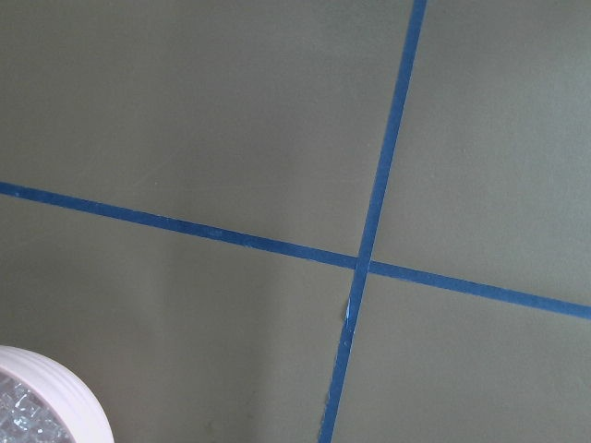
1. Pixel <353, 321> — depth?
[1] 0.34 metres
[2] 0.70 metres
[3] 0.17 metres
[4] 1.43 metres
1
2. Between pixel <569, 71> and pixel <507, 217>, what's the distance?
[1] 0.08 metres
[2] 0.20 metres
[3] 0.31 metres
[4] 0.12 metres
4
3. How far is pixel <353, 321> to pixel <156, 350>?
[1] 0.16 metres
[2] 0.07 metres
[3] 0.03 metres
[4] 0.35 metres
1
